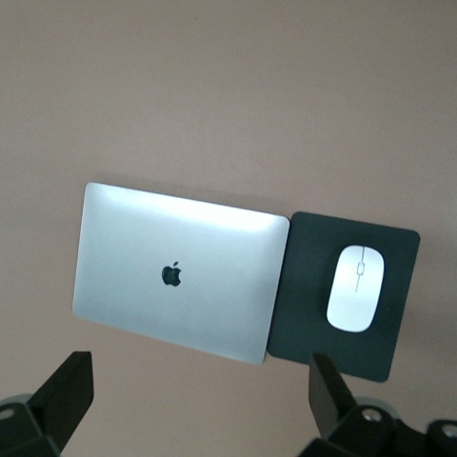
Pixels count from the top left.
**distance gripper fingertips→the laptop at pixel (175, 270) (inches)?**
15

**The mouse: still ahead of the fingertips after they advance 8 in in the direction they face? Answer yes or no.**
yes

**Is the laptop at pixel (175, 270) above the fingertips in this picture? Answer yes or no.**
yes

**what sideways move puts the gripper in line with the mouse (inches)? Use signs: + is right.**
7

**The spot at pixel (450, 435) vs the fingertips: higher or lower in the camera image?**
lower

